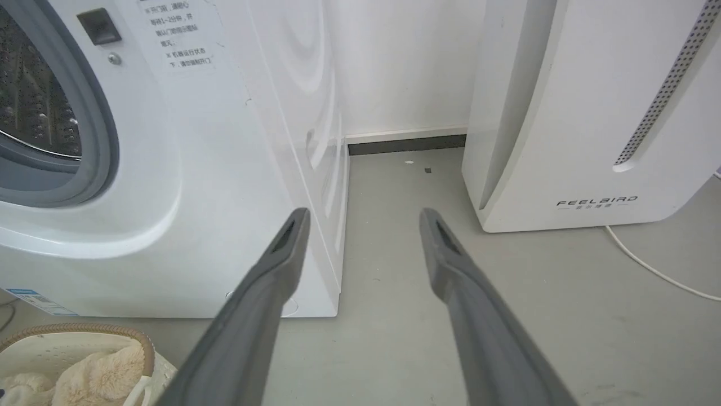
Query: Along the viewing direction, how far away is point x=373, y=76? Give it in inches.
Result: Approximately 27.5 inches.
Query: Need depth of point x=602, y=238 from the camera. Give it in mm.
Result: Point x=602, y=238 sits about 546 millimeters away.
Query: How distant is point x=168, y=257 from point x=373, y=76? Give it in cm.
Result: Roughly 59.1 centimeters.
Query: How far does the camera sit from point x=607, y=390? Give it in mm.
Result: The depth is 379 millimeters.
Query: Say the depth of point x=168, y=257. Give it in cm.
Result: It's about 36.1 centimeters away.
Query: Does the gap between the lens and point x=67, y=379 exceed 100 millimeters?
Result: yes
